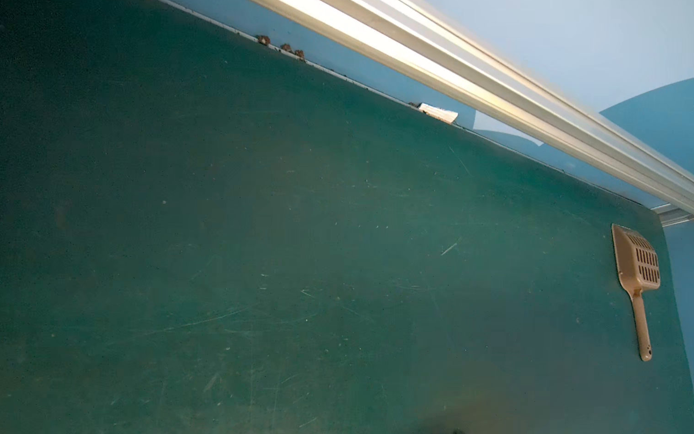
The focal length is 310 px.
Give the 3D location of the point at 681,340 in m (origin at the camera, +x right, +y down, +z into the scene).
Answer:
(0.578, 0.198, 0.470)

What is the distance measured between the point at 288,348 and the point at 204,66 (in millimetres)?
194

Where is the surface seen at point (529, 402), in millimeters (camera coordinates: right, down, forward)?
(186, 177, 285)

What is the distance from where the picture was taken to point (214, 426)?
17.6 cm

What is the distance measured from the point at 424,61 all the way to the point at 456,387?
255 mm

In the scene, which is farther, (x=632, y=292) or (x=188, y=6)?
(x=632, y=292)

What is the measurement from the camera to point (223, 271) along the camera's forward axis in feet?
0.666

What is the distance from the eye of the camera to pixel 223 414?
0.590 ft

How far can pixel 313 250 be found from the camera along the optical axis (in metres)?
0.232

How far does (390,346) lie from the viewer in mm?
236

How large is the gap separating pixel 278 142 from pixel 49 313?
0.161 metres

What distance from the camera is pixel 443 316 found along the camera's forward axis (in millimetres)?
266

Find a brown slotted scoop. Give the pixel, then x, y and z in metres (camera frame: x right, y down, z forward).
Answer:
(639, 275), at (0.419, 0.078, 0.404)

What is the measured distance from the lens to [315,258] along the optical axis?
0.231 m

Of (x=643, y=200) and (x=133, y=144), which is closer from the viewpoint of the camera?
(x=133, y=144)

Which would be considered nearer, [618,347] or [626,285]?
[618,347]

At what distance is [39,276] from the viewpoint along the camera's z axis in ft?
0.549

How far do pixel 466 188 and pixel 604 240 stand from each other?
27.4cm
